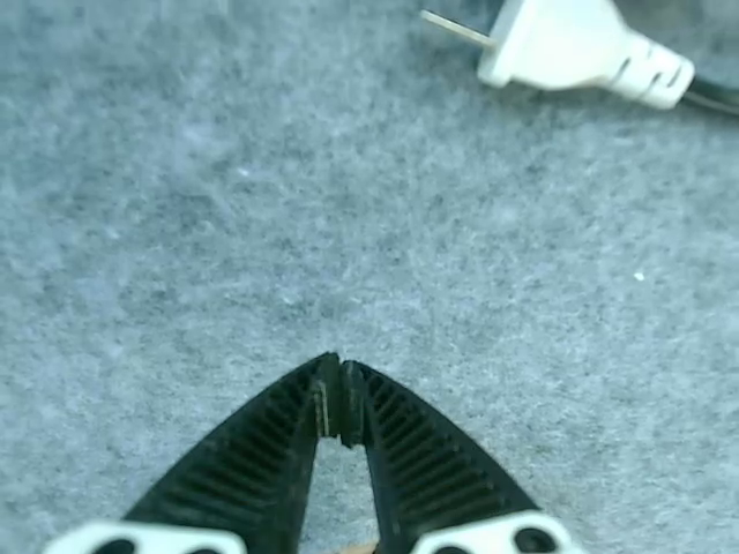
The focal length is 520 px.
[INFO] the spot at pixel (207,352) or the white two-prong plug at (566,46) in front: white two-prong plug at (566,46)
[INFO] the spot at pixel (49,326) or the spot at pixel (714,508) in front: spot at pixel (49,326)
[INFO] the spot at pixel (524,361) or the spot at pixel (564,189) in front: spot at pixel (564,189)
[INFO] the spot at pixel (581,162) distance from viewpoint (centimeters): 11.2
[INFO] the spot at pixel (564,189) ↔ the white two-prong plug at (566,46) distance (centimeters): 3.2
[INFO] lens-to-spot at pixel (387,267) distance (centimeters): 12.4
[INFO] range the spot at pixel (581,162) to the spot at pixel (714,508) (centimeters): 12.1
